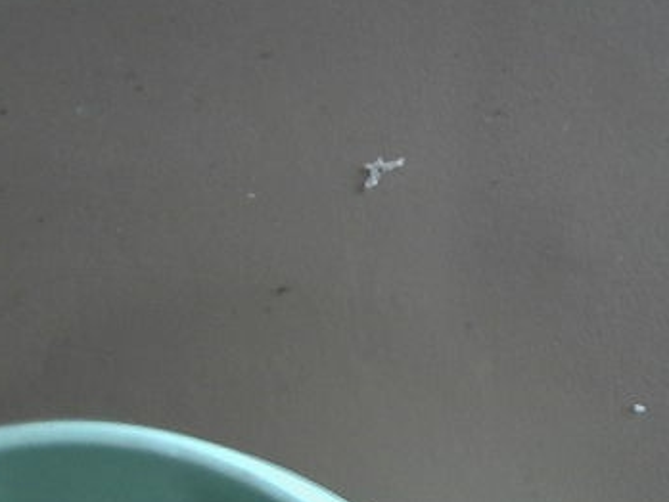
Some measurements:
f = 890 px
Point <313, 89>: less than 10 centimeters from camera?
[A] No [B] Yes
[A]

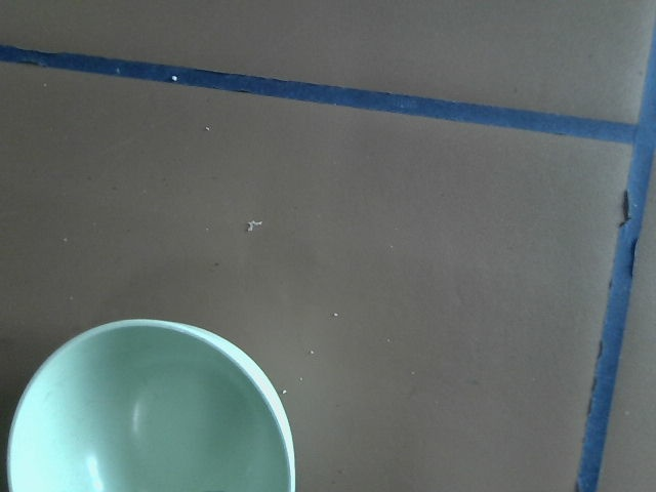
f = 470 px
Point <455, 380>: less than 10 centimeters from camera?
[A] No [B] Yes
[A]

